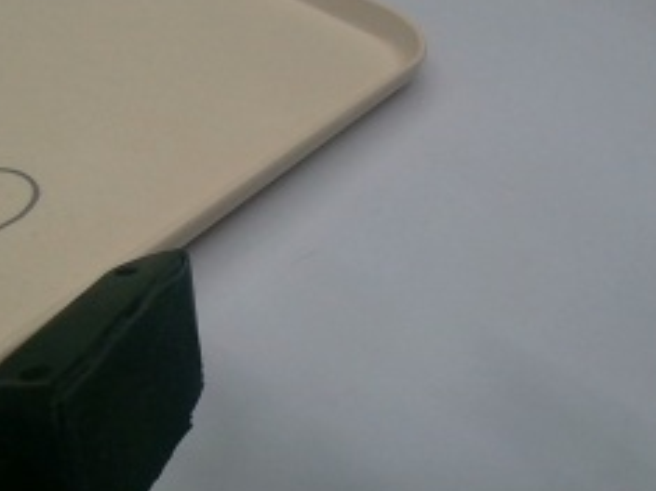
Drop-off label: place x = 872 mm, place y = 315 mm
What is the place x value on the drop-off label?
The place x value is 872 mm.
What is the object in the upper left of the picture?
A cream tray
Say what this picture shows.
A cream tray with a raised rim rests on a plain pale surface, with a dark gripper finger in front of it.
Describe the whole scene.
A cream-coloured tray with a rounded corner and raised rim sits on a smooth, pale grey-white surface. Part of a dark curved line is visible on the tray at the left edge. A dark gripper finger reaches in from the lower left, and the rest of the surface is empty.
closer one? the white table @ [526, 252] / point [213, 9]
white table @ [526, 252]
